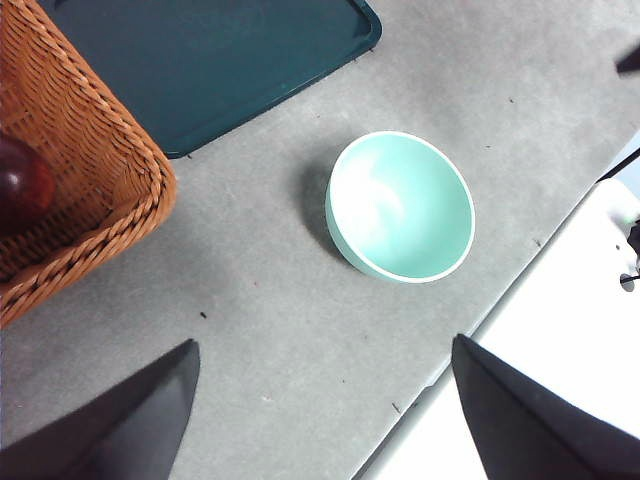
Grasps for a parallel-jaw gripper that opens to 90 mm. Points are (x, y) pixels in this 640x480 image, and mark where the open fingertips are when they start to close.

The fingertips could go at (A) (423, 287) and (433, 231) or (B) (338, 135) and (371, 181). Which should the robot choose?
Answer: B

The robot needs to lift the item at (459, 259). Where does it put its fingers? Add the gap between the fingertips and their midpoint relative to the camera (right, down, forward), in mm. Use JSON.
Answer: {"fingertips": [[407, 217], [456, 293]], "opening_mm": 71, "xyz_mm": [83, 12, 364]}

